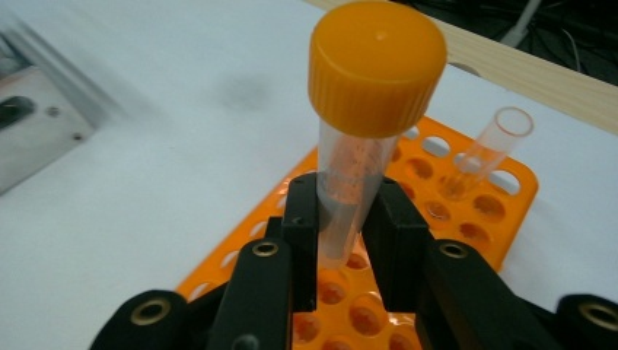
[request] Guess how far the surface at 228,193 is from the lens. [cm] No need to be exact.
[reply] 25 cm.
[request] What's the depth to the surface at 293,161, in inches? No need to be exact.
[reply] 10 in.
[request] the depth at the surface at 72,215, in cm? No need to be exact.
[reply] 24 cm.
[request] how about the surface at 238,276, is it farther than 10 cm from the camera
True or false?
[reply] False.
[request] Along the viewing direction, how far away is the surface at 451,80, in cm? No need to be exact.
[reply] 30 cm.
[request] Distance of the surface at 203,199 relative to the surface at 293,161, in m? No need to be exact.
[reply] 0.08 m.
